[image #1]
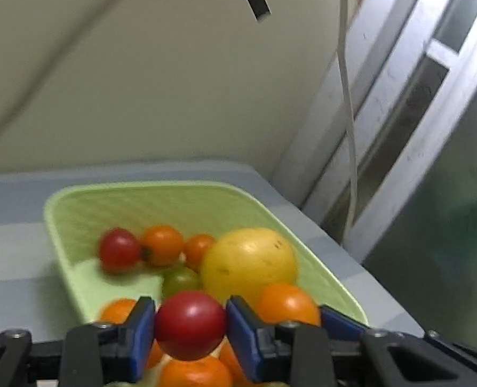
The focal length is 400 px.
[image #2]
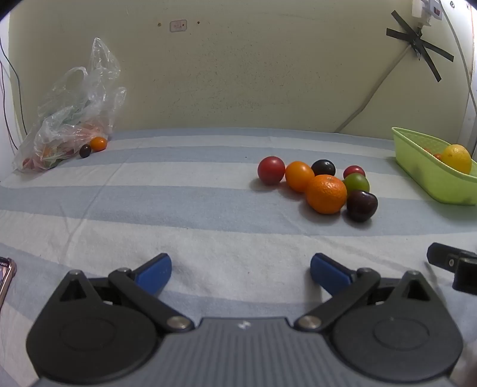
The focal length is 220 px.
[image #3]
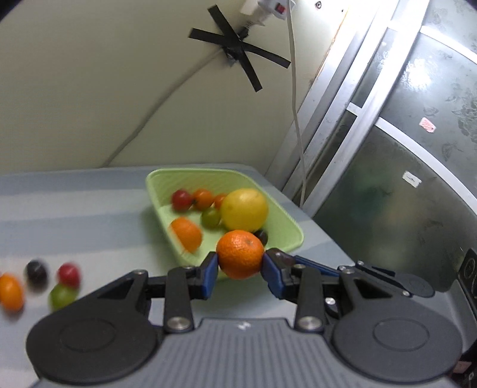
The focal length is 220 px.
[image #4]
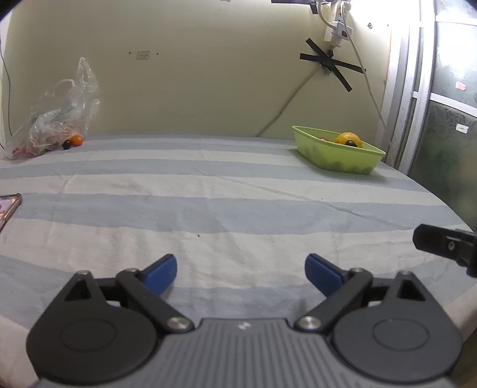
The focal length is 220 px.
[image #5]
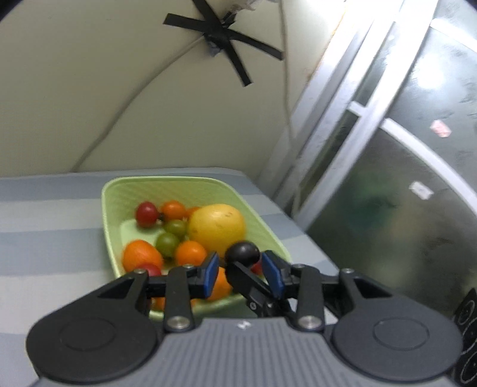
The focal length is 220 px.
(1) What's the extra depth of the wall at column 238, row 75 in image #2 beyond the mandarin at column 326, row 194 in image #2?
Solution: 188 mm
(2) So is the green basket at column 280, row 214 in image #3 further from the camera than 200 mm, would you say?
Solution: Yes
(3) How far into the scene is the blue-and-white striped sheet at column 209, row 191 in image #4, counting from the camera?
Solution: 271 mm
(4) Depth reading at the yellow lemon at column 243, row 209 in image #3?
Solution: 282 mm
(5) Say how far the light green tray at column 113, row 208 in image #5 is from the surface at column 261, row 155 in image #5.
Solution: 384 mm
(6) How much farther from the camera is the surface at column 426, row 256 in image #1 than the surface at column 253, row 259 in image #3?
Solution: 329 mm
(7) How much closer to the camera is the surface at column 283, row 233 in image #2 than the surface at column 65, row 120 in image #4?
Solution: 208 mm
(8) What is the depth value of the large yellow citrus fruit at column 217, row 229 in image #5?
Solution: 222 mm
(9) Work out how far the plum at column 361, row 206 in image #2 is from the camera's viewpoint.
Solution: 179 mm
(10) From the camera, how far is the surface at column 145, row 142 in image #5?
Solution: 340 mm
